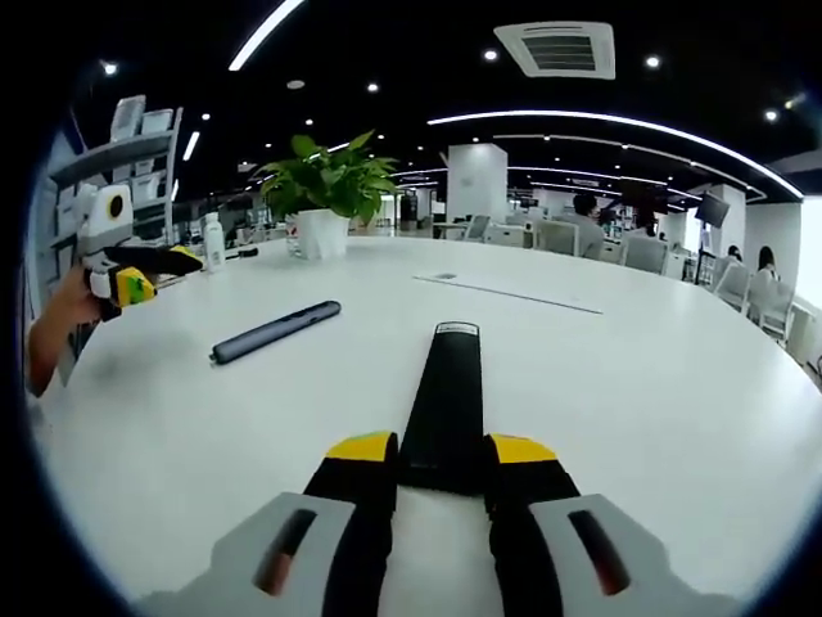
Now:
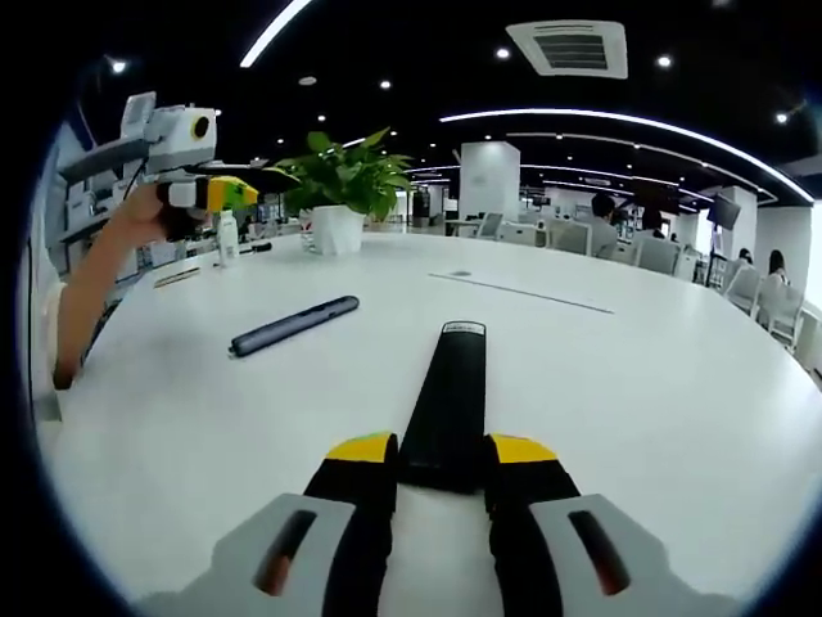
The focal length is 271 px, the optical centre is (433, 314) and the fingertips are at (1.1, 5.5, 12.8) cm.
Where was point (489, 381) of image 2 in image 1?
[485, 381]
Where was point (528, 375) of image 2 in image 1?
[518, 378]
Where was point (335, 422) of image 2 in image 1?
[324, 423]
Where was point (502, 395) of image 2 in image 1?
[496, 395]
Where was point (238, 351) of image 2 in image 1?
[219, 358]
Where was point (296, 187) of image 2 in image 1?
[281, 191]
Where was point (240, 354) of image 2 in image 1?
[222, 361]
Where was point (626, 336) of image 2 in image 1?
[616, 336]
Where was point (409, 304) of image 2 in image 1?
[394, 307]
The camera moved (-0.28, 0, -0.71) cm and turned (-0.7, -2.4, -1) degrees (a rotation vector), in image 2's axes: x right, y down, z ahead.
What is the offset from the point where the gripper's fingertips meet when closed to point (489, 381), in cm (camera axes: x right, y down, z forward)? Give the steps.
In image 1: (485, 381)
Lens distortion: small
Corrected for the turn = (485, 381) rotated by (0.7, 2.4, 1) degrees = (496, 379)
Disparity in x = 496 - 489 = 7 px, too small to triangulate
Estimated depth ≈ 17.6 cm
Right of the camera ≈ 3.8 cm
Down from the camera ≈ 4.5 cm
From the fingertips = (right, down, depth) - fingertips = (3.8, 4.5, 17.6) - (1.1, 5.5, 12.8) = (2.7, -1.0, 4.8) cm
Between the fingers? no
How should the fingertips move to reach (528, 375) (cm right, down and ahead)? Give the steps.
In image 1: (518, 378)
Lens distortion: small
Corrected for the turn = (518, 378) rotated by (0.7, 2.4, 1) degrees = (529, 377)
Disparity in y = 377 - 375 = 2 px, too small to triangulate
Estimated depth ≈ 18.0 cm
Right of the camera ≈ 6.7 cm
Down from the camera ≈ 4.3 cm
From the fingertips = (right, down, depth) - fingertips = (6.7, 4.3, 18.0) - (1.1, 5.5, 12.8) = (5.6, -1.2, 5.2) cm
Between the fingers? no
